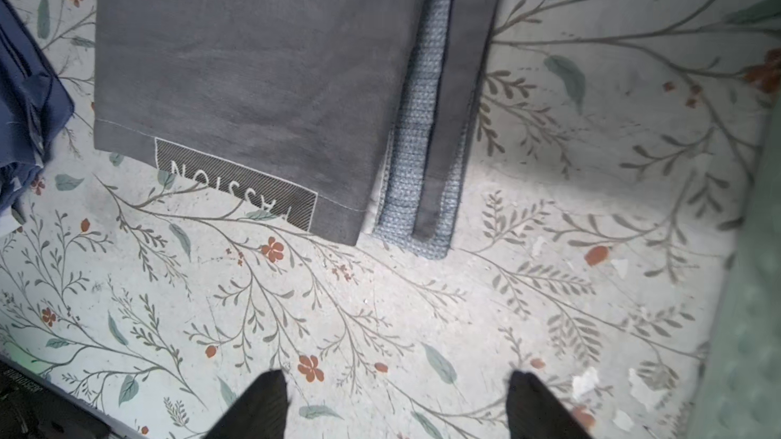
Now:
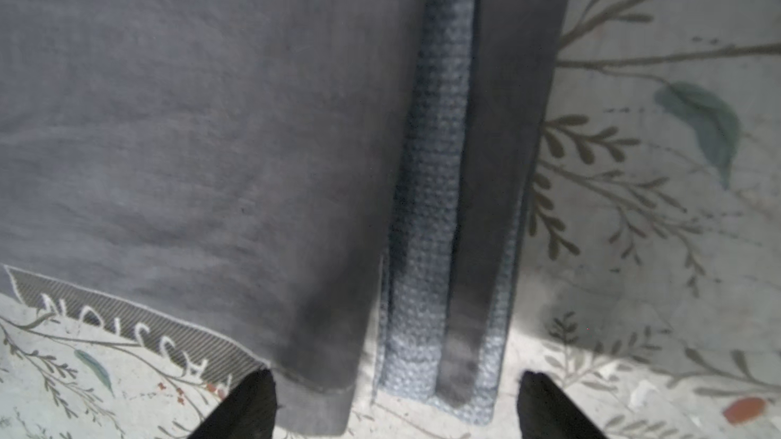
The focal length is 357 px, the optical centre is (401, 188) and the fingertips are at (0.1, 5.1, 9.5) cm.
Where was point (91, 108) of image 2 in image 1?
[238, 41]
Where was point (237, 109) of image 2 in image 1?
[318, 50]
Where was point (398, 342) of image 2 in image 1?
[392, 196]
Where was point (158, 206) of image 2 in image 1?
[263, 102]
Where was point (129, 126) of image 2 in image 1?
[256, 53]
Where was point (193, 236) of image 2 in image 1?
[282, 120]
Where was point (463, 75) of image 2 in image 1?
[442, 37]
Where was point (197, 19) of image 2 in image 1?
out of view
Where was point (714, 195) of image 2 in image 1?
[574, 118]
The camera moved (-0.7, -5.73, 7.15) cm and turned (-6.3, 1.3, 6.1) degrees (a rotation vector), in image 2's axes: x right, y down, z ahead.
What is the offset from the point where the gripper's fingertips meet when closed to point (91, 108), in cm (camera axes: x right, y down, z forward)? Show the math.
Match in image 1: (238, 41)
Lens distortion: small
Without the rotation = (238, 41) rotated by (6.3, -1.3, -6.1) degrees = (202, 11)
Parallax in x = 202 - 91 = 111 px
Pixels from centre = 202 - 401 = -199 px
Depth = (focal length × move right - pixels from centre × move ahead) / parallax = (357 × (-0.7) - (-199) × 7.15) / 111 = (-249.9 - (-1422.85)) / 111 = 1172.95 / 111 = 10.6 cm
Right of the camera ≈ -9.2 cm
Down from the camera ≈ -2.2 cm
From the fingertips = (right, down, depth) - fingertips = (-9.2, -2.2, 10.6) - (0.1, 5.1, 9.5) = (-9.3, -7.3, 1.1) cm
Between the fingers? no
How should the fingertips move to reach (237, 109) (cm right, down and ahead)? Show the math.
Match in image 1: (318, 50)
Lens distortion: small, but non-square pixels can throw off triangulation
Depth by eye ≈ 9.5 cm
Right of the camera = (x - centre x) × depth / focal length = (237 - 401) × 9.5 / 357 = -4.4 cm
Down from the camera = (y - centre y) × depth / focal length = (109 - 188) × 9.5 / 357 = -2.1 cm
From the fingertips = (right, down, depth) - fingertips = (-4.4, -2.1, 9.5) - (0.1, 5.1, 9.5) = (-4.5, -7.2, 0.0) cm
Between the fingers? no
